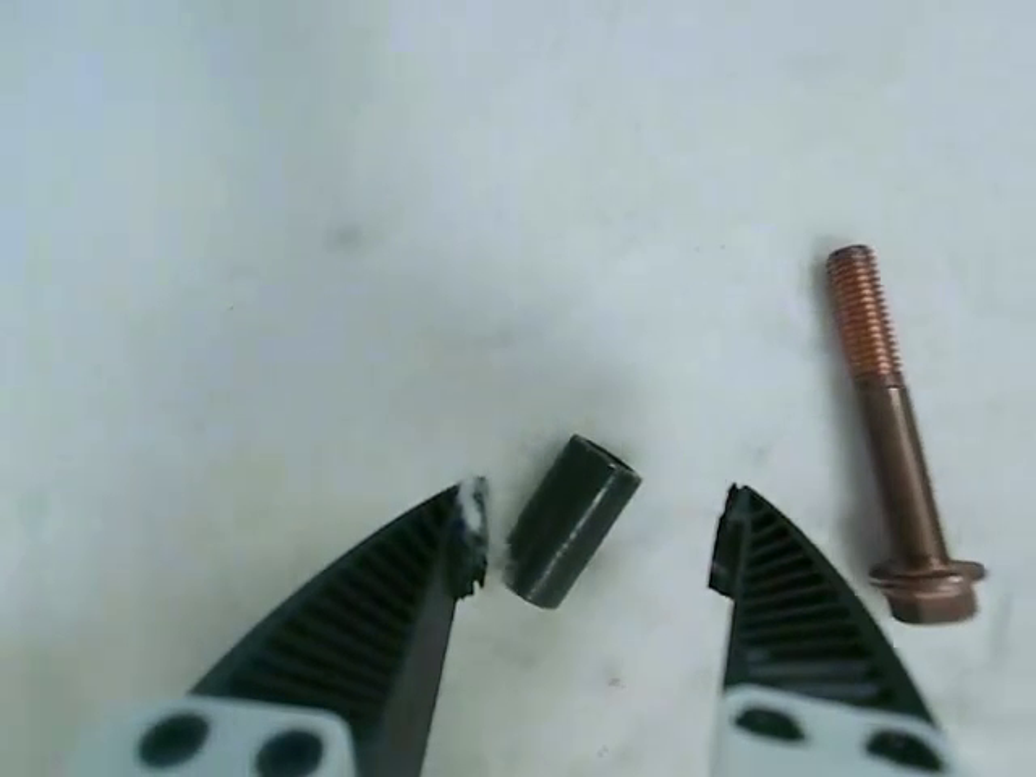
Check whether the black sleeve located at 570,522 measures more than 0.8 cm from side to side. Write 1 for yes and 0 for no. 1
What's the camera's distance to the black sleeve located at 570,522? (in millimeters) 159 mm
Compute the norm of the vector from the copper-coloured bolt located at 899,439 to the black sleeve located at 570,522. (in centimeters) 7.2 cm
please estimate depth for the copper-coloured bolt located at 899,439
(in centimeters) 15.5 cm
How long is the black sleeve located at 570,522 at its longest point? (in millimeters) 38 mm
